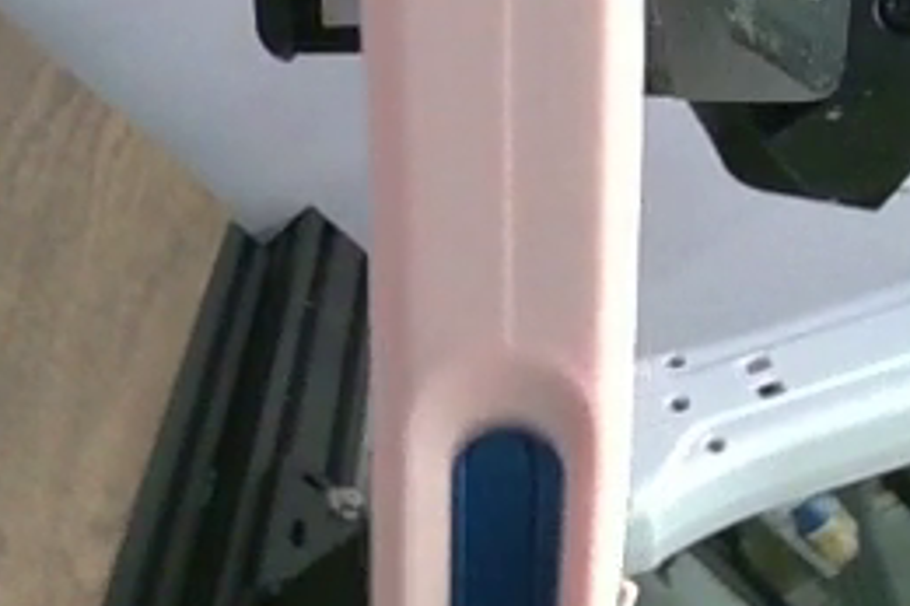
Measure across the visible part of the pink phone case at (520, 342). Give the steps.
True size ≈ 1.3 cm
Edge pixels: (374, 337), (632, 347)
Size in the image = √((632 − 374)² + (347 − 337)²) = 258 px
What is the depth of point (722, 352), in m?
0.462
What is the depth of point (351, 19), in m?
0.199
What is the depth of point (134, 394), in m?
0.570
